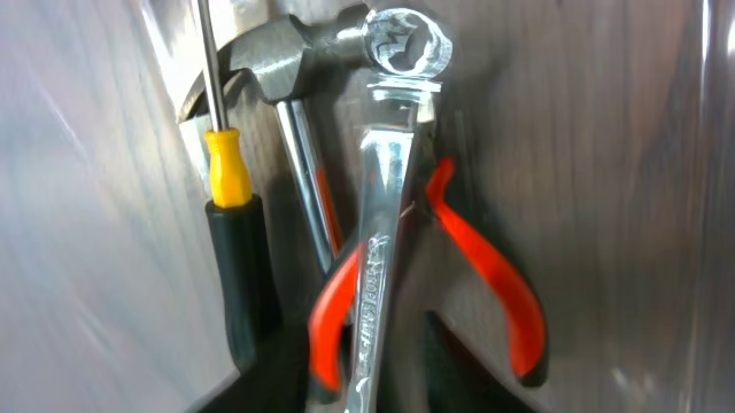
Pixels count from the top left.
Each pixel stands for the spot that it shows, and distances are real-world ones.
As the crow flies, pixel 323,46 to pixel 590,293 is 11.8 centimetres.
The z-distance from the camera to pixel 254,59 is 10.5 centimetres.
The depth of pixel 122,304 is 17.8 centimetres.
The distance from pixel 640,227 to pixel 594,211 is 1.5 centimetres.
